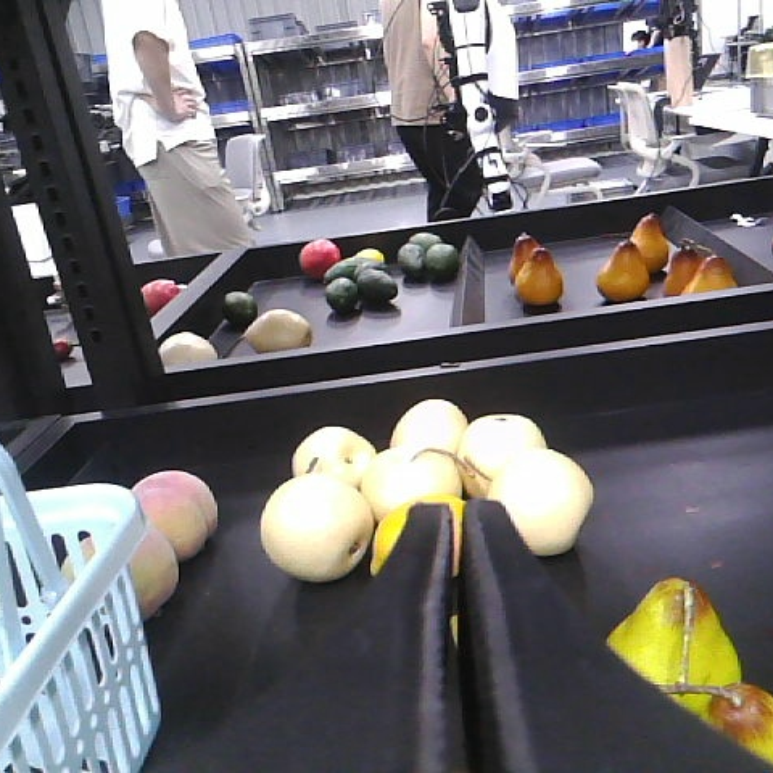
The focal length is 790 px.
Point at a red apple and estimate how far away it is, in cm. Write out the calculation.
Position in the image: (319, 253)
Edge pixels: (303, 271), (333, 241)
Size in pixels = √((333 − 303)² + (271 − 241)²) = 42 px
Physical size ≈ 8.2 cm
Distance = focal length × physical size ÷ size in pixels = 790 × 8.2 ÷ 42 = 154.2 cm
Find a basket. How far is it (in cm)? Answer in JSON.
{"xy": [47, 688], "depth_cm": 36.5}
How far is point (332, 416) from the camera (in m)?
0.849
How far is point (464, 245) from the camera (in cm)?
153.5
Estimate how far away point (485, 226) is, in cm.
161.1
